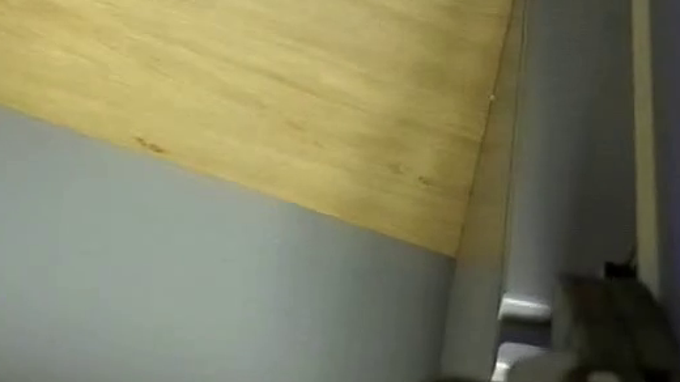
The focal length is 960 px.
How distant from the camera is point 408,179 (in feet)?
2.837

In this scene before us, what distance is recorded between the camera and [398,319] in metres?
1.214

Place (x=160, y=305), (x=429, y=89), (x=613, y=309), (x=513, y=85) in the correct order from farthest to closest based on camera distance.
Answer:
(x=160, y=305)
(x=429, y=89)
(x=513, y=85)
(x=613, y=309)

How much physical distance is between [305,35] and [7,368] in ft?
1.893

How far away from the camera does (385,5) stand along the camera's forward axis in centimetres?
72.0

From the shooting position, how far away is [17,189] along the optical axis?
1.203 meters

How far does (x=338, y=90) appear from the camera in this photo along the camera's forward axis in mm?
797

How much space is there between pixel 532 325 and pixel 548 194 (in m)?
0.074

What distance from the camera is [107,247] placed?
3.909 ft

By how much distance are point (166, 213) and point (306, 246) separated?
180 mm

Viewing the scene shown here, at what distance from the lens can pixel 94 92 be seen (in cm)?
84.9

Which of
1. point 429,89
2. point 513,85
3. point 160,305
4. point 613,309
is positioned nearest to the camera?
point 613,309

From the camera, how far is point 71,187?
1.218m

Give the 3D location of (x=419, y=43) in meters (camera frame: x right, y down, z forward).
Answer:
(0.061, -0.112, 0.742)

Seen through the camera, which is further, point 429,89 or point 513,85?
point 429,89

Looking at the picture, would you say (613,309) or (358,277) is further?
(358,277)

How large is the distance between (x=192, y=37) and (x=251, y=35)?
4.9 cm

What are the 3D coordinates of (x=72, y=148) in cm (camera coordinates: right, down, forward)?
(-33.5, -5.2, 124.4)

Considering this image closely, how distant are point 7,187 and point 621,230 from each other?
914mm

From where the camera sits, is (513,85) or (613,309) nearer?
(613,309)

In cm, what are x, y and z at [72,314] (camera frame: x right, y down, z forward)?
(-31.1, 14.6, 114.1)

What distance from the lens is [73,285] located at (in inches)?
45.61

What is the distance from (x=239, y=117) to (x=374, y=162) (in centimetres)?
12.4
